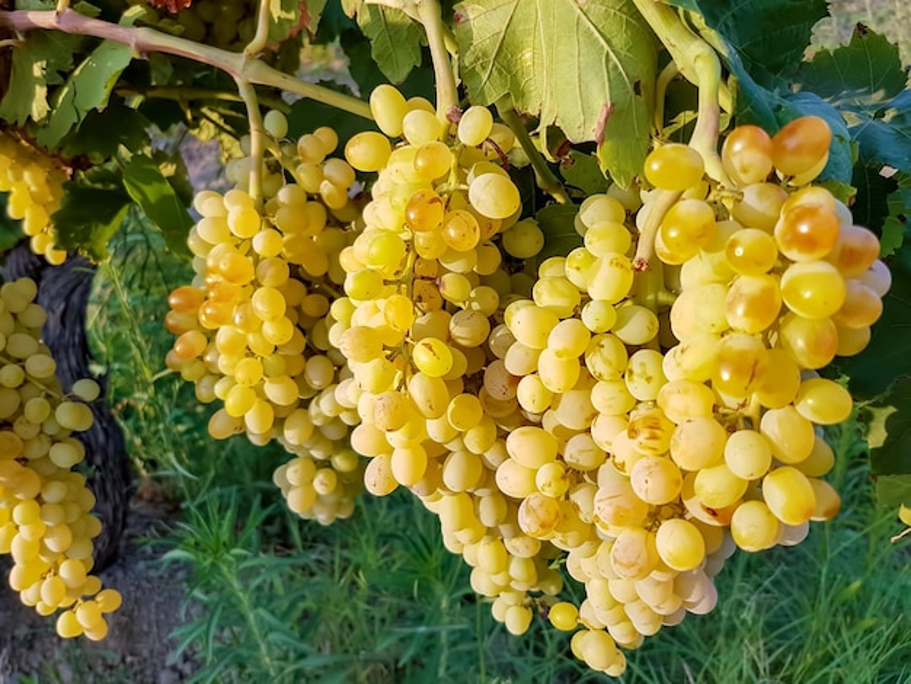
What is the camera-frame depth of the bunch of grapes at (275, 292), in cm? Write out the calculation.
Edges: (278, 111), (275, 484)
Real span across the line of sight ≈ 26.7 cm
Span in pixels = √((278 - 275)² + (484 - 111)²) = 373 px
Focal length ≈ 830 px
Depth = focal length × real span / span in pixels = 830 × 26.7 / 373 = 59.4 cm
